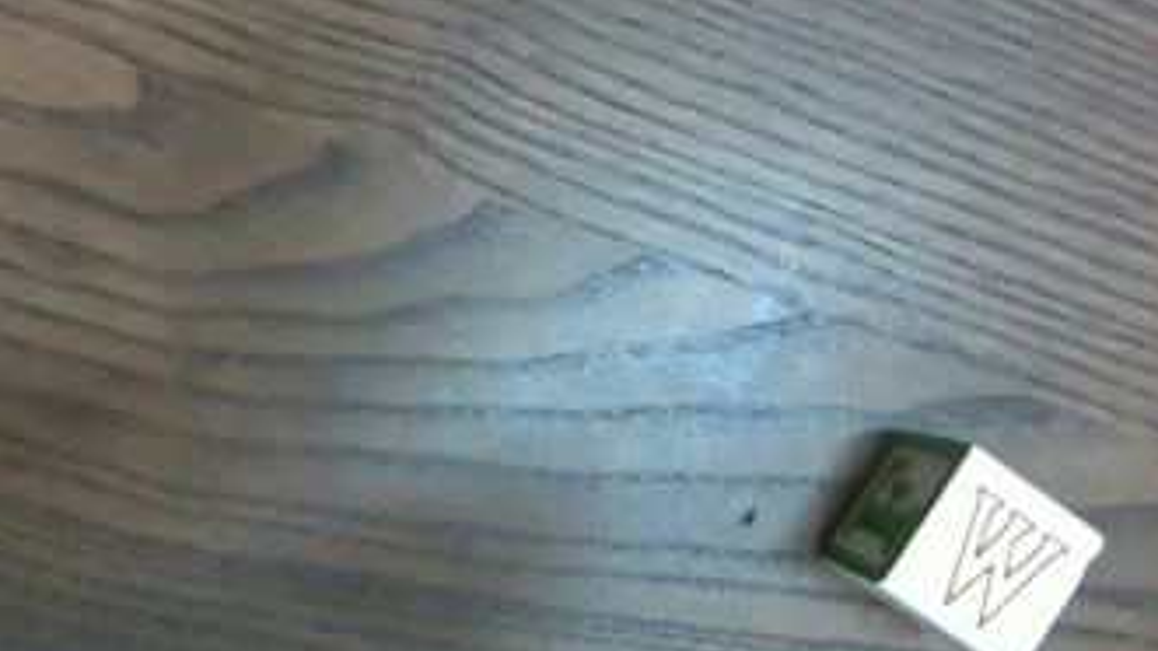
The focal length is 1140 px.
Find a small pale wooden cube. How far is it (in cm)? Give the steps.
Location: (974, 551)
Edge pixels: (866, 480), (1061, 610)
Span in pixels = sqrt((1061 - 866)^2 + (610 - 480)^2) = 234 px
Real span ≈ 4.0 cm
Distance = focal length * real span / span in pixels = 1140 * 4.0 / 234 = 19.5 cm
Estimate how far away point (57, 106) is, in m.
0.206
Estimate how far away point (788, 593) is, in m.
0.224
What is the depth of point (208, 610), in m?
0.214
